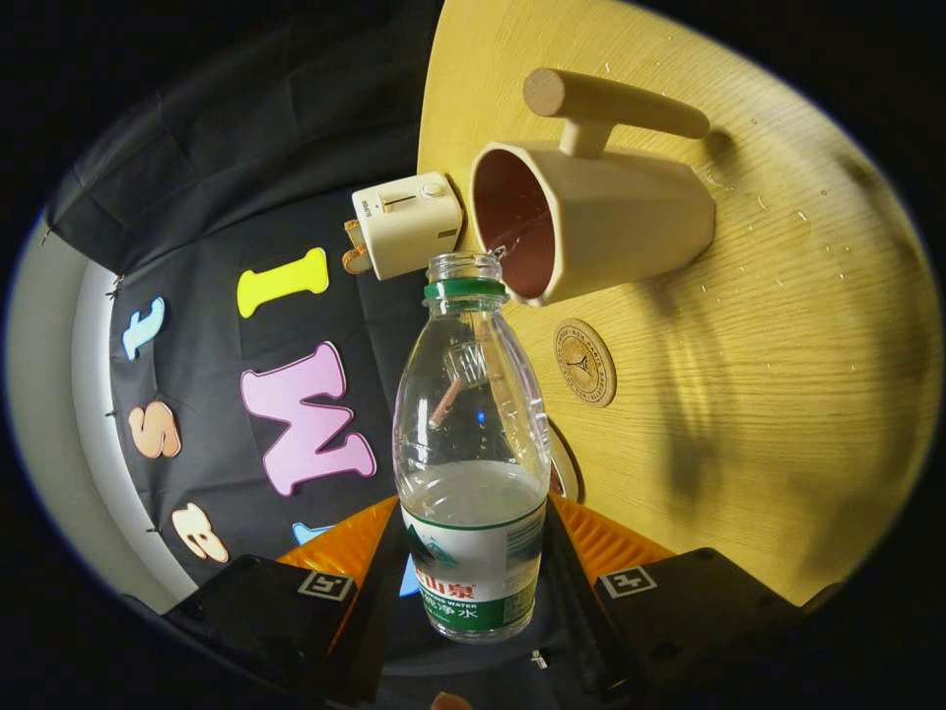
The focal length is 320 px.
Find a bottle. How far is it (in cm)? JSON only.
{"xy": [468, 420], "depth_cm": 10.1}
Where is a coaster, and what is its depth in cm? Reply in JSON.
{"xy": [582, 353], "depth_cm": 29.7}
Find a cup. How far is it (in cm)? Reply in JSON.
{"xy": [595, 213], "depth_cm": 9.2}
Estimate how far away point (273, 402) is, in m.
0.667
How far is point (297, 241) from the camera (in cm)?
78.4
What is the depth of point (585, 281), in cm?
11.7
